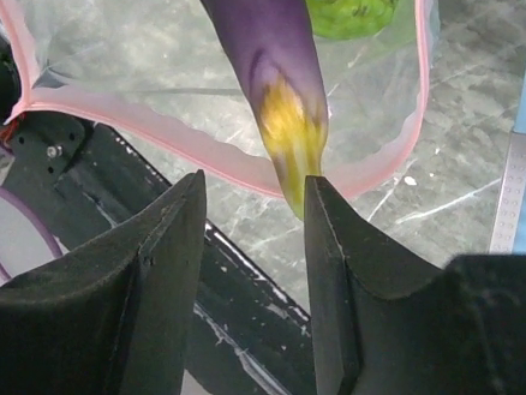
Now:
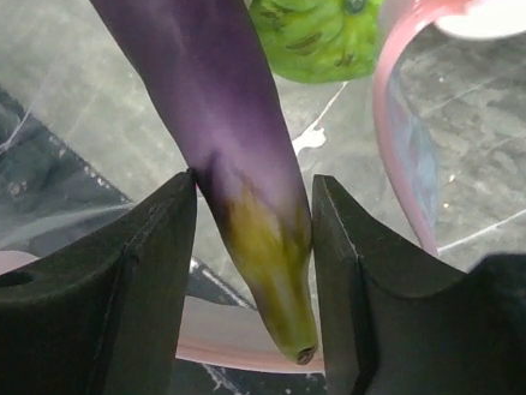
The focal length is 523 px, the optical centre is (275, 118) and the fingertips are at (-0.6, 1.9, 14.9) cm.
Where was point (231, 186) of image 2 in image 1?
[269, 74]
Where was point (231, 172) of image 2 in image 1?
[270, 64]
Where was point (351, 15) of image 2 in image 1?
out of view
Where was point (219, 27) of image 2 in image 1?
out of view
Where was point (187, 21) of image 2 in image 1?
out of view
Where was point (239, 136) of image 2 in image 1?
[280, 40]
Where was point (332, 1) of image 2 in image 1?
out of view
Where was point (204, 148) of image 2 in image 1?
[252, 48]
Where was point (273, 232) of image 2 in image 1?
[297, 110]
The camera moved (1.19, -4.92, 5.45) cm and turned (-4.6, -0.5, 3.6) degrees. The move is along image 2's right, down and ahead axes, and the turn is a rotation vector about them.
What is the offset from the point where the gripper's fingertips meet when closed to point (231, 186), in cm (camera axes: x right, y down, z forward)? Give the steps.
Same point in image 1: (269, 74)
Lens distortion: small
With the camera's turn undone = (269, 74) rotated by (4.6, 0.5, -3.6) degrees = (269, 32)
Shift in y = 32 − 186 = -154 px
Pixels from centre = 32 − 118 = -86 px
Depth = (focal length × move down − pixels from centre × move ahead) / shift = (523 × (-4.92) − (-86) × 5.45) / (-154) = (-2573.16 − (-468.7)) / (-154) = -2104.46 / (-154) = 13.7 cm
Right of the camera = (x − centre x) × depth / focal length = (231 − 275) × 13.7 / 523 = -1.2 cm
Down from the camera = (y − centre y) × depth / focal length = (186 − 118) × 13.7 / 523 = 1.8 cm
From the fingertips = (right, down, depth) − fingertips = (-1.2, 1.8, 13.7) − (-0.6, 1.9, 14.9) = (-0.6, -0.1, -1.2) cm
Between the fingers? maybe
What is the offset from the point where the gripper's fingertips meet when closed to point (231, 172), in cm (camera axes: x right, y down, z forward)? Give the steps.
Same point in image 1: (270, 64)
Lens distortion: small
With the camera's turn undone = (270, 64) rotated by (4.6, 0.5, -3.6) degrees = (270, 21)
Shift in y = 21 − 172 = -151 px
Pixels from centre = 21 − 118 = -97 px
Depth = (focal length × move down − pixels from centre × move ahead) / shift = (523 × (-4.92) − (-97) × 5.45) / (-151) = (-2573.16 − (-528.65)) / (-151) = -2044.51 / (-151) = 13.5 cm
Right of the camera = (x − centre x) × depth / focal length = (231 − 275) × 13.5 / 523 = -1.1 cm
Down from the camera = (y − centre y) × depth / focal length = (172 − 118) × 13.5 / 523 = 1.4 cm
From the fingertips = (right, down, depth) − fingertips = (-1.1, 1.4, 13.5) − (-0.6, 1.9, 14.9) = (-0.5, -0.5, -1.4) cm
Between the fingers? maybe
